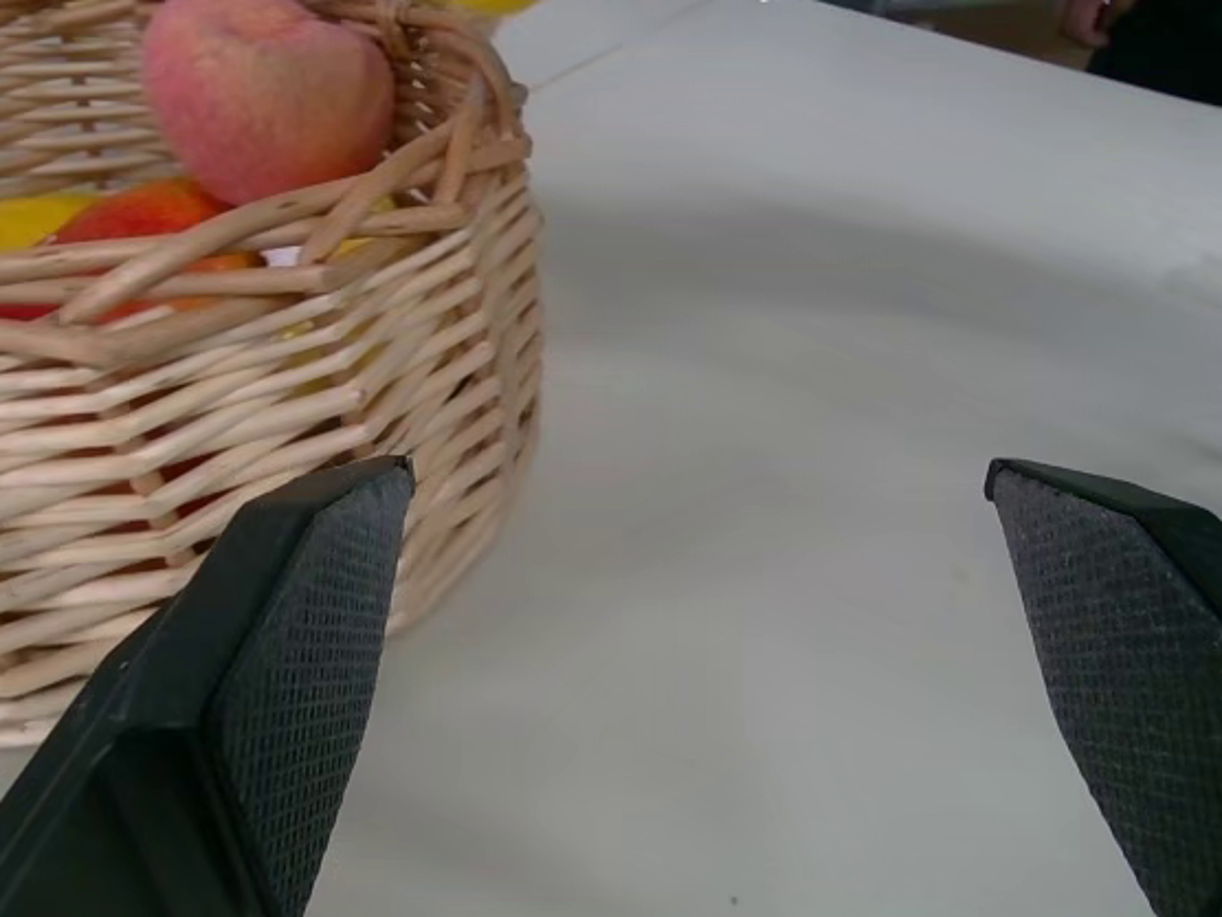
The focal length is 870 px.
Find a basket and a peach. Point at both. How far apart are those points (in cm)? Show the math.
Basket: at (91, 454), depth ≈ 13.9 cm
Peach: at (267, 93), depth ≈ 21.6 cm
Difference in the image plane ≈ 8.8 cm
Depth difference = 21.6 - 13.9 = 7.7 cm
Total distance = sqrt(difference in the image plane^2 + depth difference^2) = sqrt(8.8^2 + 7.7^2) = 11.7 cm
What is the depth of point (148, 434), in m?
0.141
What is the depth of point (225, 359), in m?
0.140
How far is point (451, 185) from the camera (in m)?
0.163
